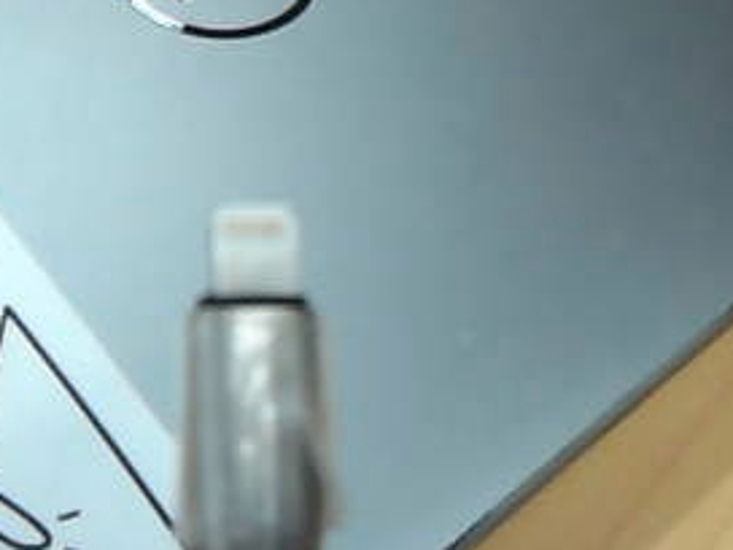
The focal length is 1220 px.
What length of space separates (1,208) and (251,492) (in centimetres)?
12.6

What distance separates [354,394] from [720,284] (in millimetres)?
69

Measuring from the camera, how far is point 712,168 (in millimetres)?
225

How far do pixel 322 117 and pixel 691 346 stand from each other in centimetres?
7.5

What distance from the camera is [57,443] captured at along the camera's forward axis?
7.06 inches

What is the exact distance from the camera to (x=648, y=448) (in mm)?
213

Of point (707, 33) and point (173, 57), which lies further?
point (707, 33)

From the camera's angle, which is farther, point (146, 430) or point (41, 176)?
point (41, 176)

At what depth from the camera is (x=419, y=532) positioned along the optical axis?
0.180m

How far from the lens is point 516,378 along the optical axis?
196 millimetres

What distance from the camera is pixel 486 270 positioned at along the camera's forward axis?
20.6 cm

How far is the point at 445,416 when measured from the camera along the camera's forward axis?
0.626ft

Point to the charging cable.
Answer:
(246,411)

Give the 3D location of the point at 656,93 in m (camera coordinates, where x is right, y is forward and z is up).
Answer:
(0.056, 0.234, 0.035)

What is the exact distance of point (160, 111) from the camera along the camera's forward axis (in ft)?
0.703

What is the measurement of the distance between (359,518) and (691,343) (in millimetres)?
65

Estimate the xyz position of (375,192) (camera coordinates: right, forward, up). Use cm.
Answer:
(0.2, 21.1, 1.4)
